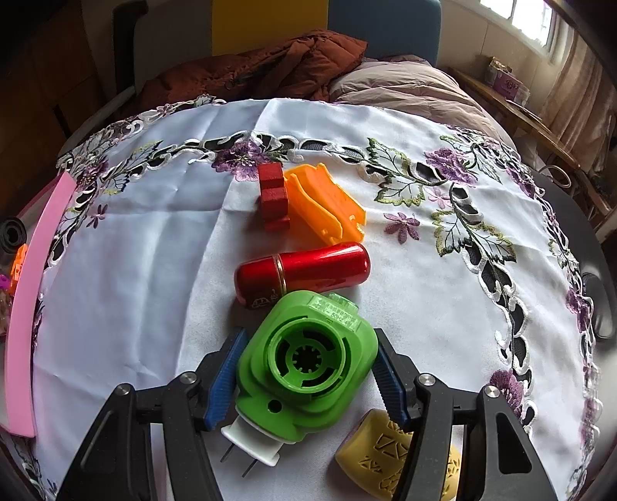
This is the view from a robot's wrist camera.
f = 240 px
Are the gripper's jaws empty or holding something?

Holding something

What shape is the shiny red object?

A cylinder

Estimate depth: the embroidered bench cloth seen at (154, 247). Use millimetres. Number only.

141

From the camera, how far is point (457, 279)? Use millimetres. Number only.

140

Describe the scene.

A black gripper with blue pads holds a green plastic device with a white base and two metal prongs above a white cloth embroidered with purple flowers and green leaves. A shiny red cylinder, a dark red blocky piece, an orange plastic object and a yellowish embossed item lie on the cloth, with part of a pink-edged container at the left. Behind the table are brown and beige fabrics, a wooden ledge and a bright window.

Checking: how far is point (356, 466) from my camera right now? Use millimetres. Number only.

72

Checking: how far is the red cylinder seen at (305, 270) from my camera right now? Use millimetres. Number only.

115

